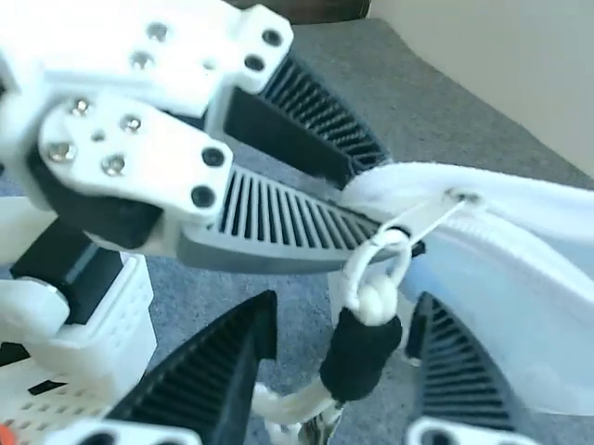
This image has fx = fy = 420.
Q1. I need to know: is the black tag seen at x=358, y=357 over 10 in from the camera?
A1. No

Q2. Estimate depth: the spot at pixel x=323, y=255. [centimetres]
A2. 11.6 cm

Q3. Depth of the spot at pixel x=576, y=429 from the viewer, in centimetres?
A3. 27.0 cm

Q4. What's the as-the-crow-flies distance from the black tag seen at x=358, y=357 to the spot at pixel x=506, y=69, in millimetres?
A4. 527 mm

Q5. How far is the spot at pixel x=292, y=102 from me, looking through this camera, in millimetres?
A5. 128 mm

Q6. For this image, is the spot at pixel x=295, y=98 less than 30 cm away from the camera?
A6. Yes

